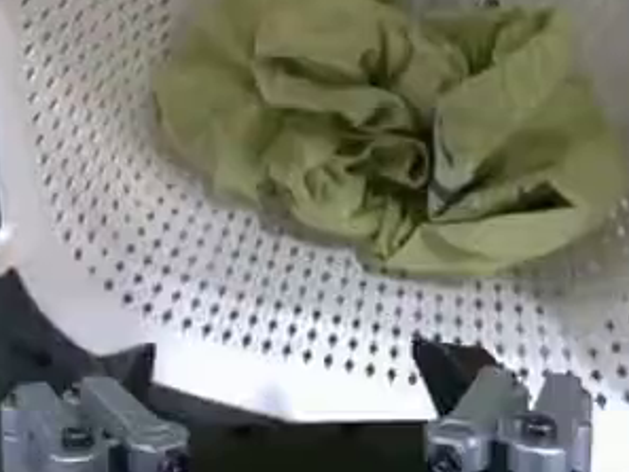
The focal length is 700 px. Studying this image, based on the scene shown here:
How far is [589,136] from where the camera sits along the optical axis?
0.430m

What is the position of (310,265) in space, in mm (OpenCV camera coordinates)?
(-4, 19, 472)

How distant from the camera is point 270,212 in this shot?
0.481m

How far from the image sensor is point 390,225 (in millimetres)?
454

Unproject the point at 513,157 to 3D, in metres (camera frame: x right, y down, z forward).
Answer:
(0.119, -0.048, 0.430)

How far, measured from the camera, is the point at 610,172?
429 millimetres

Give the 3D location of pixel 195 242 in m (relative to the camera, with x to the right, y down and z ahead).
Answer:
(-0.080, 0.004, 0.464)

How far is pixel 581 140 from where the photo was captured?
42.7cm

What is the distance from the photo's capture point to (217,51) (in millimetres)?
445

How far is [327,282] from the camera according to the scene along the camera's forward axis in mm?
468

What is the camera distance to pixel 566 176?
1.385ft

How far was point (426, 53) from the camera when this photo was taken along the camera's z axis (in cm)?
41.5
